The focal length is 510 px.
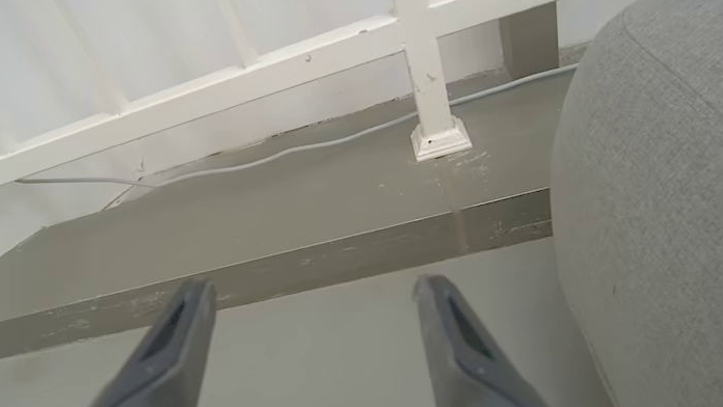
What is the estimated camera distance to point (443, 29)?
604mm

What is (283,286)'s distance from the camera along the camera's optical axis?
64.5 cm

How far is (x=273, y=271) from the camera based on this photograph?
63.1 cm

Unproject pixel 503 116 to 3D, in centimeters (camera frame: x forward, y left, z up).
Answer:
(71.6, -18.5, 11.3)

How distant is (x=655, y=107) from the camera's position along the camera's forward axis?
258 mm

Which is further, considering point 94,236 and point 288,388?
point 94,236

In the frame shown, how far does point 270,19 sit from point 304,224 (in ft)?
1.214

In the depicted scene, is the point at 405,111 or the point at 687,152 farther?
the point at 405,111

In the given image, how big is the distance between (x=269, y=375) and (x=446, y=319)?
20.28 inches

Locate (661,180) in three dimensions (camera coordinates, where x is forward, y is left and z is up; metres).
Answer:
(0.244, -0.132, 0.010)

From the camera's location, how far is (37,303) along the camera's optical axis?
0.683 m

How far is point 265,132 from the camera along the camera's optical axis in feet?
2.997

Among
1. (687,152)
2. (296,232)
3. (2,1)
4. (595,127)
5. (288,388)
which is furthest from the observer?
(2,1)

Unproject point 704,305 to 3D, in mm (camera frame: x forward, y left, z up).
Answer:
(209, -132, -40)

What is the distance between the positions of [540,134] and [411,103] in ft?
0.764

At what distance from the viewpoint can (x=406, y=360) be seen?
530 millimetres

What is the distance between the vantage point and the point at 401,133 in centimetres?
75.8

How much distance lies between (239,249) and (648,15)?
1.621 feet

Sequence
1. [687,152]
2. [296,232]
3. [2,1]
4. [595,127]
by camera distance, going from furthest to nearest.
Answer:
[2,1], [296,232], [595,127], [687,152]

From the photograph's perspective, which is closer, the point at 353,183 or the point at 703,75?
the point at 703,75

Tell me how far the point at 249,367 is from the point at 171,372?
539 mm

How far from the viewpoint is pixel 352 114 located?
856 millimetres

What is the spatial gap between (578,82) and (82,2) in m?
0.762
